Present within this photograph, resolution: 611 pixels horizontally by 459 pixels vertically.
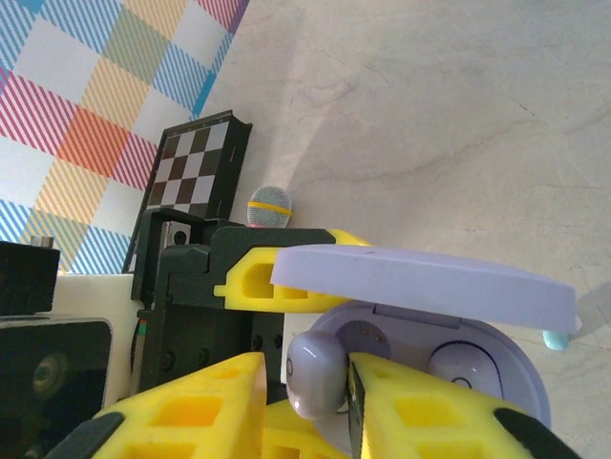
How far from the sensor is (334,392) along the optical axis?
0.287ft

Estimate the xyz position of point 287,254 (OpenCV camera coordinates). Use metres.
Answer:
(-0.003, 0.005, 0.078)

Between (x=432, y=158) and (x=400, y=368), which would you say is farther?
(x=432, y=158)

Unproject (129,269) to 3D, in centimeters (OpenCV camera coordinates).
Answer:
(-26.4, 5.9, 57.4)

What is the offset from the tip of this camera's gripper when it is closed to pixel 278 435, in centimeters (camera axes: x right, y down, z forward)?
(-0.8, 2.2, 1.2)

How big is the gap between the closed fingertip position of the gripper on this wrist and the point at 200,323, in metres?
0.05

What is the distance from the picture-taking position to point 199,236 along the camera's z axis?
0.15 m

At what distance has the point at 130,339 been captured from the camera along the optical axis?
0.413 ft

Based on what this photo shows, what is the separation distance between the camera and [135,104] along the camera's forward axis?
64.1 cm

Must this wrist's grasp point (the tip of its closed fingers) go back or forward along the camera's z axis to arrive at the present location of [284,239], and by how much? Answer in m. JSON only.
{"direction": "forward", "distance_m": 0.019}

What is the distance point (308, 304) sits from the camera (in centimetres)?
10.7

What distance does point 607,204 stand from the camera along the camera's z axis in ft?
0.86

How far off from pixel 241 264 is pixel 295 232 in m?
0.02

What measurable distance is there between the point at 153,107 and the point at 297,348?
676mm

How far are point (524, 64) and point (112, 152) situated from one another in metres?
0.60

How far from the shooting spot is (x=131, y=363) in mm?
125

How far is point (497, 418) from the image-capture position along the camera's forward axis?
6.1cm

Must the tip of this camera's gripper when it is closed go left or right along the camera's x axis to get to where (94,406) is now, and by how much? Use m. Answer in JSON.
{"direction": "left", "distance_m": 0.053}

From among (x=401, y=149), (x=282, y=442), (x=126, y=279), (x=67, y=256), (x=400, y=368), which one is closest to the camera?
(x=400, y=368)

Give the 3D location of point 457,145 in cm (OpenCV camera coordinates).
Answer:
(14.5, -7.9, 34.6)

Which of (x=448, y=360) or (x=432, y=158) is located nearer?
(x=448, y=360)

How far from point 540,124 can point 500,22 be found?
122mm

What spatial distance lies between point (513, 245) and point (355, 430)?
26.1 centimetres

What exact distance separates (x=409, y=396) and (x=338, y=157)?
0.38 meters

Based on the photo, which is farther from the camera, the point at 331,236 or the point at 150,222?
the point at 150,222

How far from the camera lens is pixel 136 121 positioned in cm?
65.0

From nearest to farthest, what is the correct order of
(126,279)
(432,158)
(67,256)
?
(126,279) → (432,158) → (67,256)
